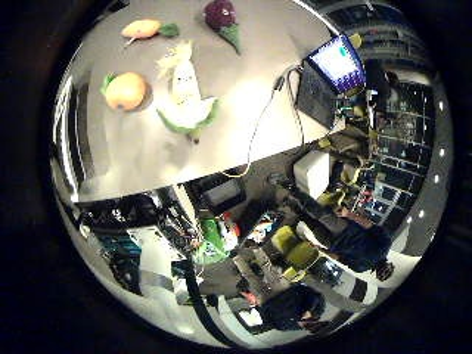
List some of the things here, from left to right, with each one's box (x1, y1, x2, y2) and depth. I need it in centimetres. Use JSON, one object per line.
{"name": "plush banana toy", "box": [158, 41, 218, 143], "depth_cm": 20.8}
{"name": "white box", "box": [294, 150, 330, 199], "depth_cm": 117.2}
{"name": "yellow-green chair", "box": [317, 189, 347, 208], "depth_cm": 192.8}

